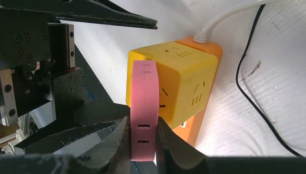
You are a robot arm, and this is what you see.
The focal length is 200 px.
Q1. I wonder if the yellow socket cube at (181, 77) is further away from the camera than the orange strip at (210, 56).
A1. No.

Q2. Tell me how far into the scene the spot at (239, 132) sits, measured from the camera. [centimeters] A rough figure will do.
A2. The camera is 23 centimeters from the spot at (239, 132).

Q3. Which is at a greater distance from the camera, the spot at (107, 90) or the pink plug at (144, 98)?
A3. The spot at (107, 90) is further away.

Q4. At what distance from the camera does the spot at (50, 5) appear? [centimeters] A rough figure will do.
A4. I'd say 13 centimeters.

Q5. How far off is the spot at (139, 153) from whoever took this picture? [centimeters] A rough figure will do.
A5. Estimated at 13 centimeters.

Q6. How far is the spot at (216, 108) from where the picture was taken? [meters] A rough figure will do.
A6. 0.24 meters.

